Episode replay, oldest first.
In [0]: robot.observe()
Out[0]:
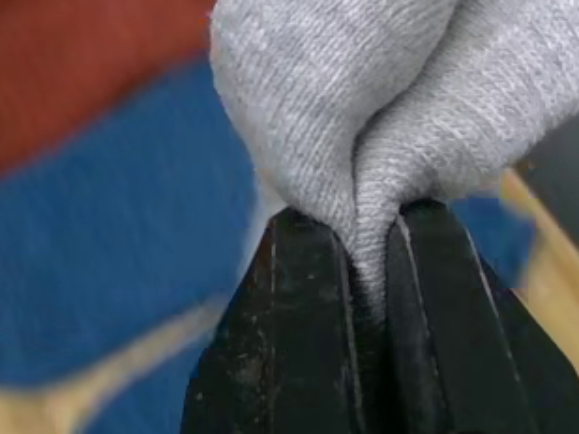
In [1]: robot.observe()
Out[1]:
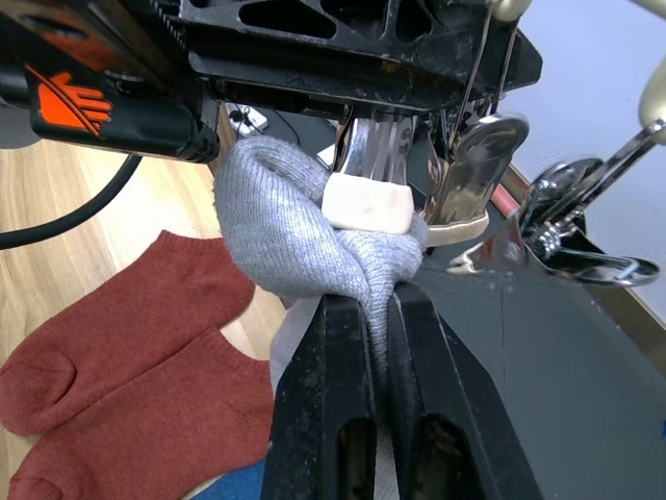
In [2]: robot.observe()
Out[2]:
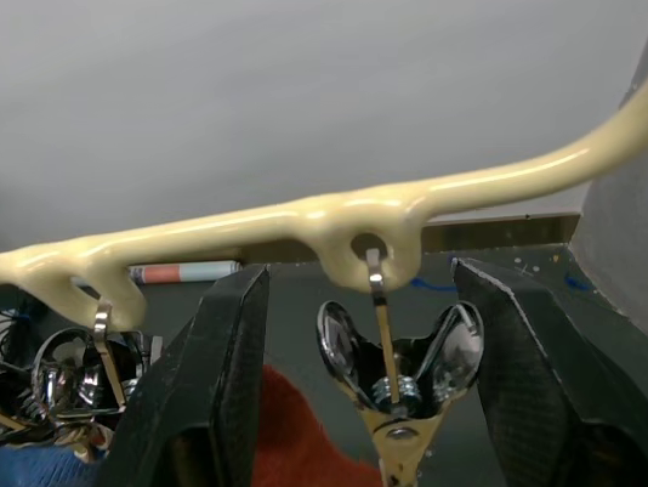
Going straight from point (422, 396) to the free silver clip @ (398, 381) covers 0.005 m.
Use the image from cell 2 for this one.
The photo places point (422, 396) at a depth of 0.088 m.
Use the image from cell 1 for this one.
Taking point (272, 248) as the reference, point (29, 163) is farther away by 0.312 m.
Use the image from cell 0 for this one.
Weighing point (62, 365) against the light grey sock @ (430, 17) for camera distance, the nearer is the light grey sock @ (430, 17).
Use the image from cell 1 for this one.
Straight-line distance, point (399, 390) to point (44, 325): 0.328 m.
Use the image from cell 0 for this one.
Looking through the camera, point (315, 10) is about 0.080 m away.
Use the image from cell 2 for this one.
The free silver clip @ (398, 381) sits 0.088 m from the camera.
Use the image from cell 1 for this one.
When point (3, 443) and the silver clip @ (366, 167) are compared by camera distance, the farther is point (3, 443).
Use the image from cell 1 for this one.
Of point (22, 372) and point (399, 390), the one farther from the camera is point (22, 372).
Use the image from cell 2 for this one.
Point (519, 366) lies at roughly 0.076 m from the camera.
